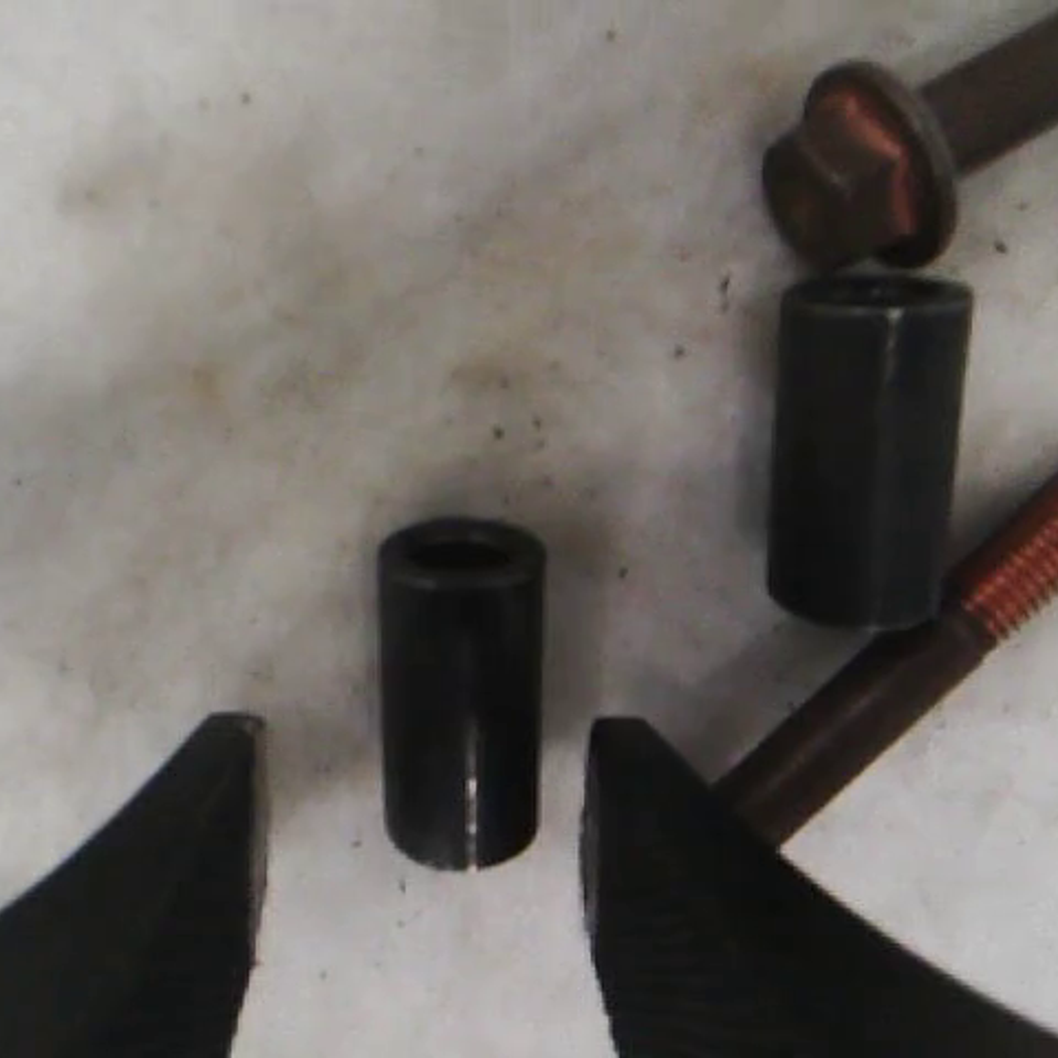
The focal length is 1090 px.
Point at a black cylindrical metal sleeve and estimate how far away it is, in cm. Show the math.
Pixel: (461, 578)
Opposite edges: (462, 521), (462, 867)
Size in the image = 867 - 521 = 346 px
Physical size ≈ 3.7 cm
Depth = focal length · physical size / size in the image = 1090 · 3.7 / 346 = 11.7 cm
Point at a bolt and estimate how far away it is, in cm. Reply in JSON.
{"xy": [1054, 538], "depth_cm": 12.0}
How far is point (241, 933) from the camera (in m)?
0.102
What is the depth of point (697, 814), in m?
0.092
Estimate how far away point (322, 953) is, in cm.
13.7
